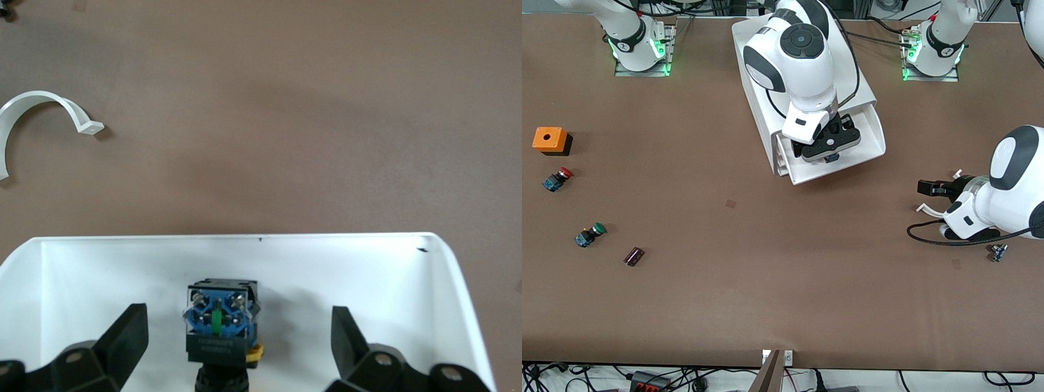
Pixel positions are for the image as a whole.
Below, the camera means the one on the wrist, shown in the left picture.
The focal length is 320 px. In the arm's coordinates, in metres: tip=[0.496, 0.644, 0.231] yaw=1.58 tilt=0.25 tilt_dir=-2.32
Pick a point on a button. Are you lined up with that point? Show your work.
Button: pixel (220, 326)
Going straight down, the gripper lands at: (244, 308)
Gap right in the picture ≈ -0.013 m
Gap up in the picture ≈ -0.008 m
Picture right, in the arm's axes = (cos(yaw), sin(yaw)) = (cos(1.58), sin(1.58)) = (-0.009, 1.000)
Picture up, in the arm's axes = (-sin(yaw), cos(yaw)) = (-1.000, -0.009)
Move = gap right × picture right + gap up × picture up = -0.013 × (-0.009, 1.000) + (-0.008) × (-1.000, -0.009) = (0.008, -0.013) m
Goal = tip + move = (0.496, 0.644) + (0.008, -0.013) = (0.504, 0.631) m
Length of the move = √(0.008² + (-0.013)²) = 0.015 m
Lined up (within 0.02 m)? 0.015 < 0.02, so yes
